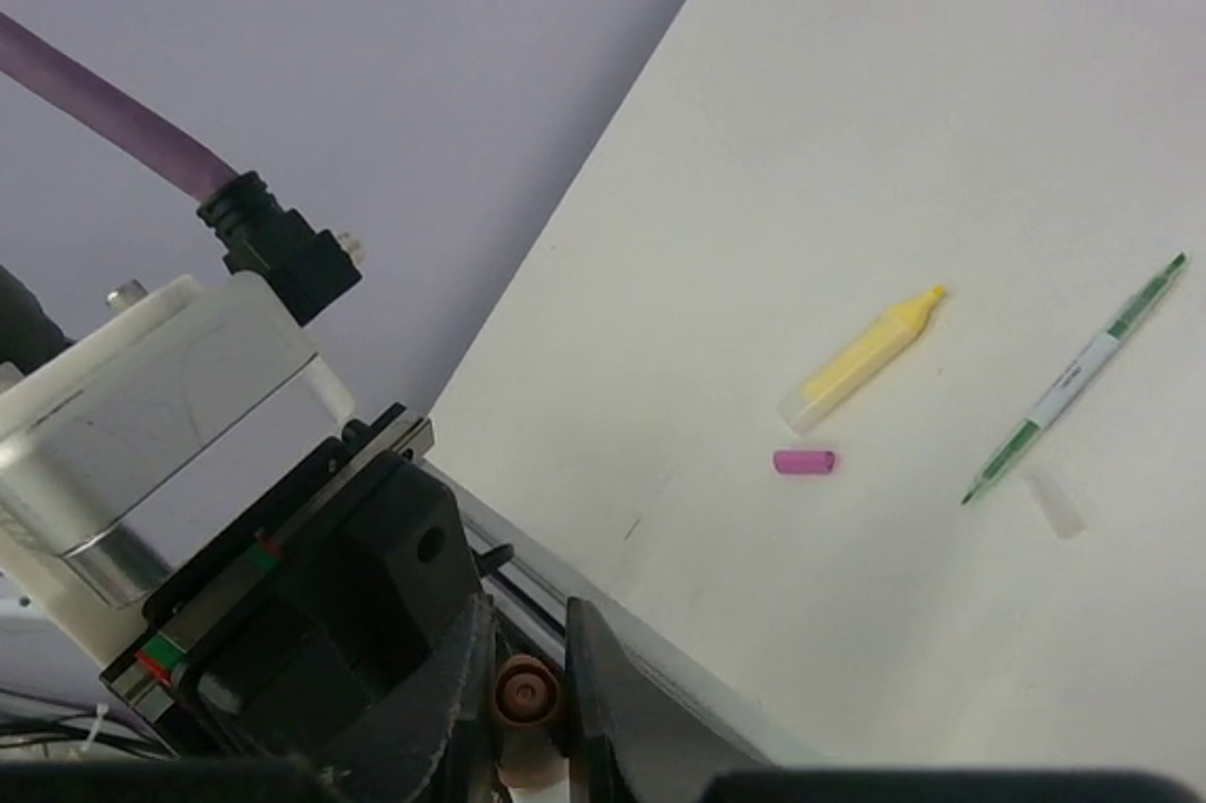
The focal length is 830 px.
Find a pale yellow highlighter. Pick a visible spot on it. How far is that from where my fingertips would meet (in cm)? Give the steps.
Where the fingertips would meet: pixel (529, 622), depth ≈ 14.9 cm
Pale yellow highlighter: pixel (903, 321), depth ≈ 42.5 cm
Forward = object depth − fingertip depth = 42.5 − 14.9 = 27.6 cm
Right of the fingertips ≈ 19.0 cm
Down from the fingertips ≈ -11.9 cm
Straight-line distance = √(forward² + right² + down²) = √(27.6² + 19.0² + (-11.9)²) = 35.6 cm
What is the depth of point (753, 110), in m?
0.578
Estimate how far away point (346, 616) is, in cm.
15.7
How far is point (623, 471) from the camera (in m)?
0.532
